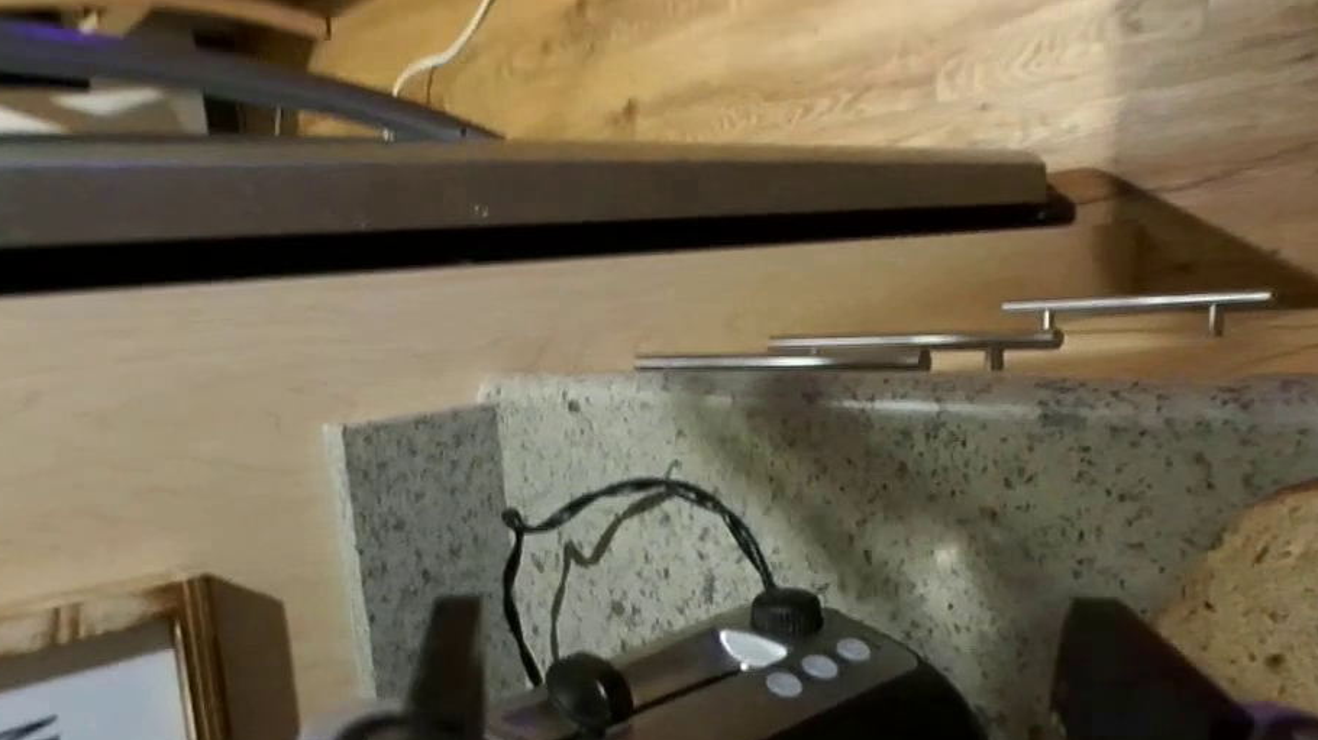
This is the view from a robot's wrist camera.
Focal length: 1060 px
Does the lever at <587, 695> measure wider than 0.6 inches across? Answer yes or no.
Yes
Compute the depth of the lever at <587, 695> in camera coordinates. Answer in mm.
The lever at <587, 695> appears at a camera distance of 359 millimetres.
